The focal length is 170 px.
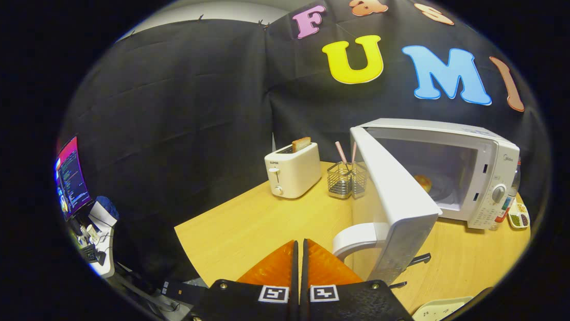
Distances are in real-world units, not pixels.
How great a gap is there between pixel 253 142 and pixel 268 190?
0.427m

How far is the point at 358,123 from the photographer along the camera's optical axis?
2.333 ft

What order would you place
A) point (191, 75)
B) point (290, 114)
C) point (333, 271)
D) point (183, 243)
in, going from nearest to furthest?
point (333, 271) → point (183, 243) → point (191, 75) → point (290, 114)

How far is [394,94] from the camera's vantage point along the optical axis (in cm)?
54.0

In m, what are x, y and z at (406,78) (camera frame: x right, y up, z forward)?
(0.468, 0.403, 0.467)

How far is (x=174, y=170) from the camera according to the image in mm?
698

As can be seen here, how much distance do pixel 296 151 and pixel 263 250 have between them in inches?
14.02

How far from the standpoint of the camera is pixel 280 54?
33.85 inches

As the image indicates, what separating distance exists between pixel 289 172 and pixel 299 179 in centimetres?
5.0

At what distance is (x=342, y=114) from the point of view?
2.472 ft

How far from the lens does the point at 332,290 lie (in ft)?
0.176

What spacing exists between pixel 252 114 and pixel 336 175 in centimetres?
66.0

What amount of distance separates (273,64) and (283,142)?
0.592m

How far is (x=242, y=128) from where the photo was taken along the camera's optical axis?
2.995 ft

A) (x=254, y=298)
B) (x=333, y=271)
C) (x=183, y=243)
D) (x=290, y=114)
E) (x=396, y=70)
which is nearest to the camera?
(x=254, y=298)

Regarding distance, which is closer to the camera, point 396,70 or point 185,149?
point 396,70

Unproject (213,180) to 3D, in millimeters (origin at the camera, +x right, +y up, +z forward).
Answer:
(-386, -115, 843)

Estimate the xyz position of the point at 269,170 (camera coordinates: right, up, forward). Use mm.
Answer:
(-50, -34, 524)

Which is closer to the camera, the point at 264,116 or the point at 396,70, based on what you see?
the point at 396,70

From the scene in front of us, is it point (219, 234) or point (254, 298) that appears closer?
point (254, 298)

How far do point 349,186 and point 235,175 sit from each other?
653 mm

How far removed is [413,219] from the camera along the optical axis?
0.068 metres

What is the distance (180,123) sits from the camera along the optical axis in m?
0.685
